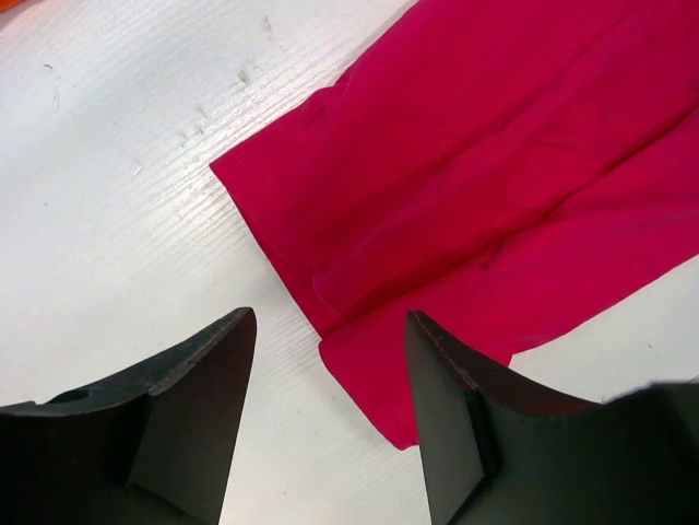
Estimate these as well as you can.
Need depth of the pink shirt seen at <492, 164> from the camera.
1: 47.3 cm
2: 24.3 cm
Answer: 2
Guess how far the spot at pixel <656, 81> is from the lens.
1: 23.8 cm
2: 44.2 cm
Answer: 1
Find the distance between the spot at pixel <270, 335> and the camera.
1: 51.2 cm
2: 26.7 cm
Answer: 2
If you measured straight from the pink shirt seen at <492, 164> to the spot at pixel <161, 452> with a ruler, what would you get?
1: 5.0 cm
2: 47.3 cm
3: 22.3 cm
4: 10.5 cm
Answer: 3
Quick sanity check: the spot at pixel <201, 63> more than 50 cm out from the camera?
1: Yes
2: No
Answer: 2
